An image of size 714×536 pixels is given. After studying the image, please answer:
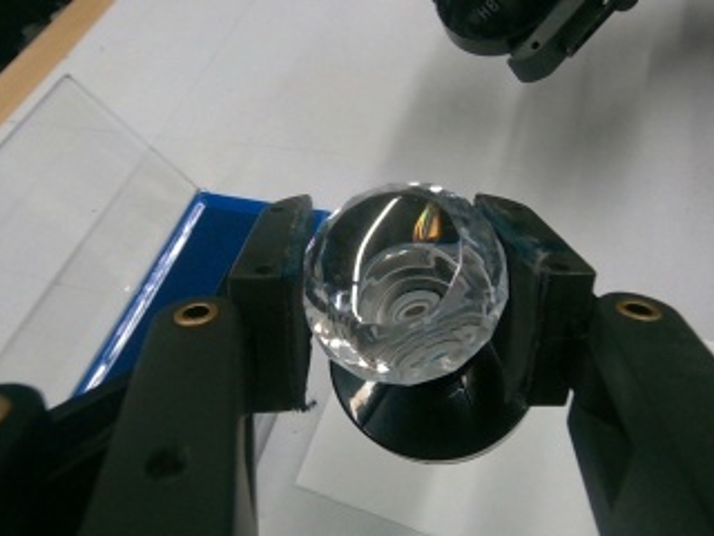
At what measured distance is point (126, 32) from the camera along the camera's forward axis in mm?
425

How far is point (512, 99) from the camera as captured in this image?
0.288 meters

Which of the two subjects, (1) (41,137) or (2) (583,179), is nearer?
(1) (41,137)

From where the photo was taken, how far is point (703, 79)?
0.267 m

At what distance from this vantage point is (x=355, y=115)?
309 millimetres

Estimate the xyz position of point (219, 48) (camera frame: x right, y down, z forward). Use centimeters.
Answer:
(-10.8, -17.3, 38.3)

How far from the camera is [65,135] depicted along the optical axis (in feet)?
0.746

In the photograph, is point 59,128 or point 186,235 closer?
point 59,128

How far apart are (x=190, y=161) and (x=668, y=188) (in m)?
0.277

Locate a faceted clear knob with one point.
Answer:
(404, 280)

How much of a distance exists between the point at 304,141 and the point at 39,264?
176mm

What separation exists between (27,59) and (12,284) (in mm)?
324

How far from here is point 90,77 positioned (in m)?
0.397

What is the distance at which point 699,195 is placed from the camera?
229 mm

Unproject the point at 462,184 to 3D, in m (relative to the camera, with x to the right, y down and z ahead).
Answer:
(0.058, -0.045, 0.262)

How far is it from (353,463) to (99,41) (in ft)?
1.392

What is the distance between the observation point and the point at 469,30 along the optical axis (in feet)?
0.675

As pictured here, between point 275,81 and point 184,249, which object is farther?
point 275,81
